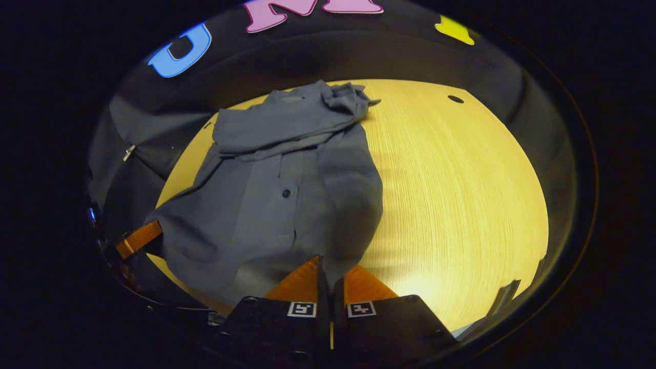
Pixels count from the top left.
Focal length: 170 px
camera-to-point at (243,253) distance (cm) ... 19.8
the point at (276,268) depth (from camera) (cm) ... 17.8
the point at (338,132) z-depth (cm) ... 28.0
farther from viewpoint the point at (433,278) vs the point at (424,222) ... point at (424,222)
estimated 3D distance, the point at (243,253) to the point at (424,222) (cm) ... 25.6
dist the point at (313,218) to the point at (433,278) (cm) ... 18.4
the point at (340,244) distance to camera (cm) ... 18.3
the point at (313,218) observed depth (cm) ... 21.2
